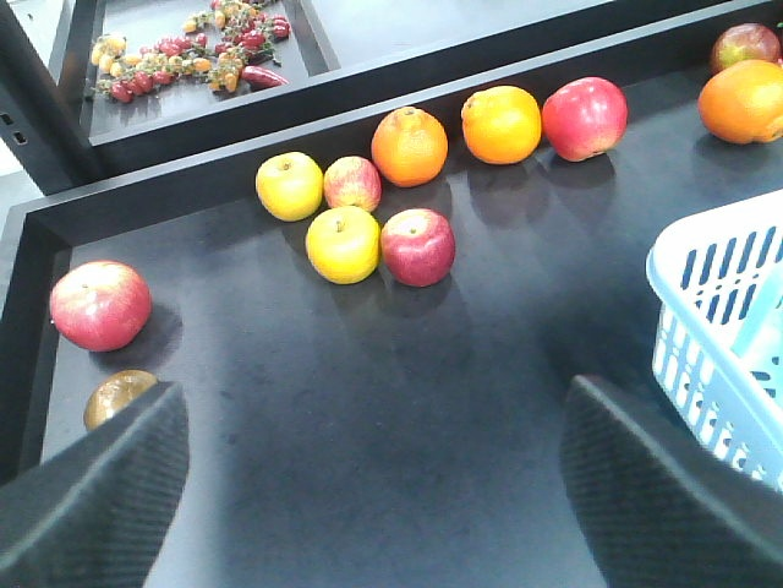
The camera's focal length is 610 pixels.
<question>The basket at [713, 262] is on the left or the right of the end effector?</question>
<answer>It's right for the basket at [713, 262].</answer>
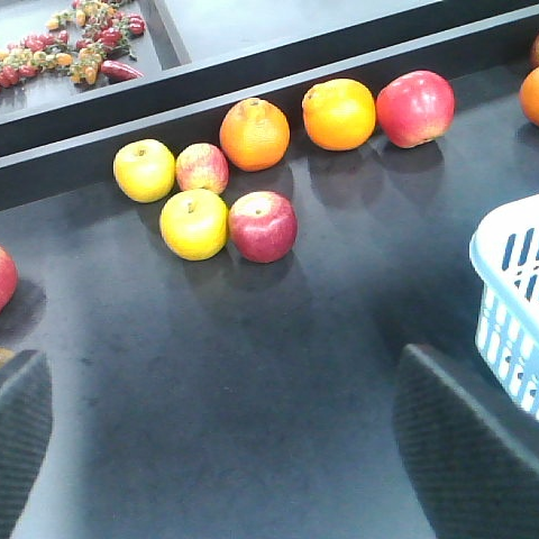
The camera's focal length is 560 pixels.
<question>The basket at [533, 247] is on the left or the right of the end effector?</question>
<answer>It's right for the basket at [533, 247].</answer>
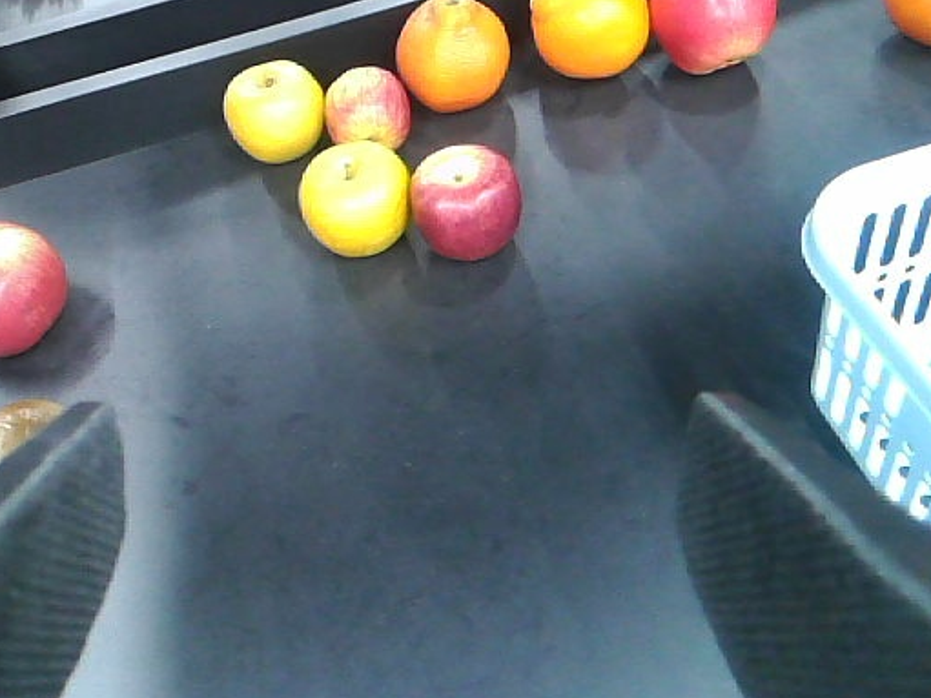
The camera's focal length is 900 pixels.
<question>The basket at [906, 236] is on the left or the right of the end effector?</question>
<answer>It's right for the basket at [906, 236].</answer>
